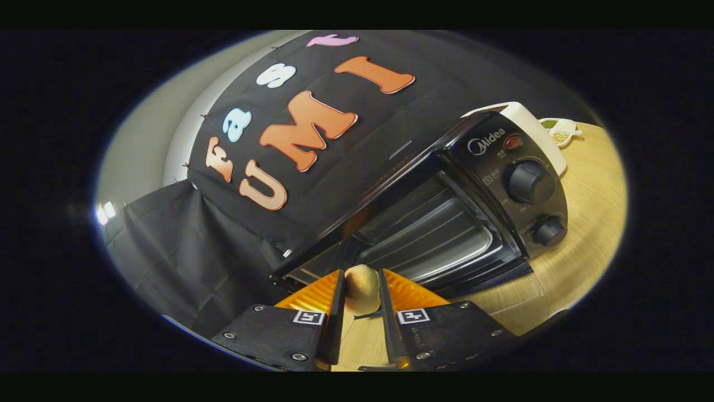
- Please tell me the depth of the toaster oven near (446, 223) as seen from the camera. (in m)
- around 0.254 m
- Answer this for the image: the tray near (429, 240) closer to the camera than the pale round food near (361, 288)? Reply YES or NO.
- NO
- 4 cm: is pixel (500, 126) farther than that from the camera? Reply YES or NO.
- YES
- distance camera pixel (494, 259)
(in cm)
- around 15.3 cm
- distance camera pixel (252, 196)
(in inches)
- around 36.6 in
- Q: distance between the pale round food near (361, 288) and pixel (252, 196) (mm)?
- around 1039 mm
